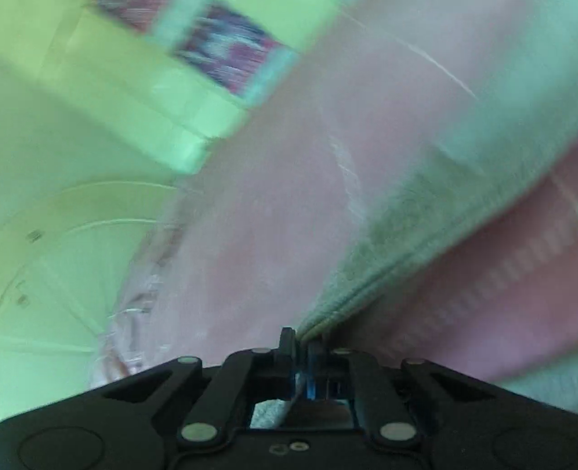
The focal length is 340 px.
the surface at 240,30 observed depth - 1.51 m
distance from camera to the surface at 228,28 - 1.50 m
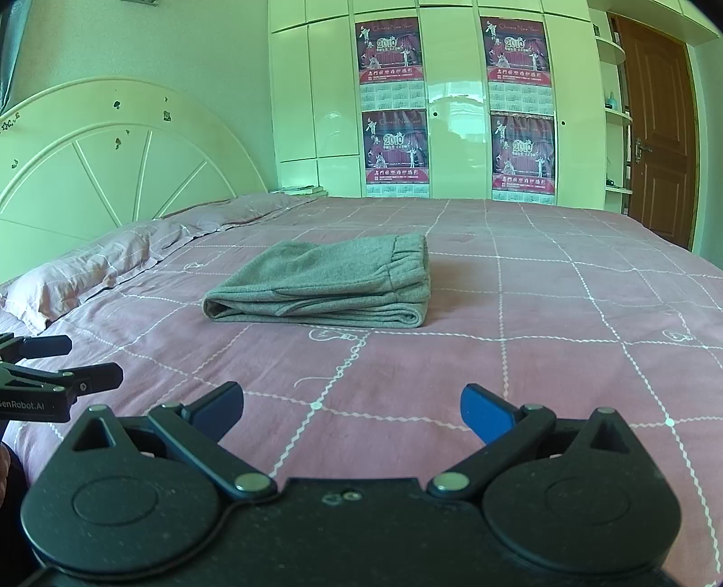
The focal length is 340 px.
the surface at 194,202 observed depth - 1.40 m
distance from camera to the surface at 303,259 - 0.55 m
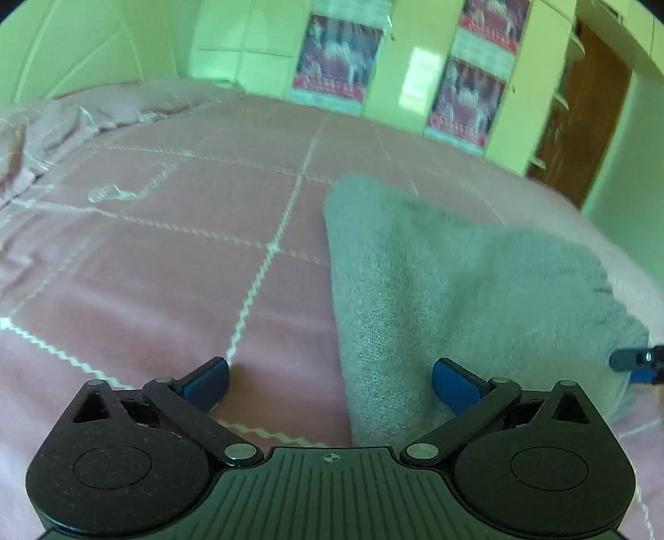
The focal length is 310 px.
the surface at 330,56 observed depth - 1.29 m
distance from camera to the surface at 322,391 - 0.16 m
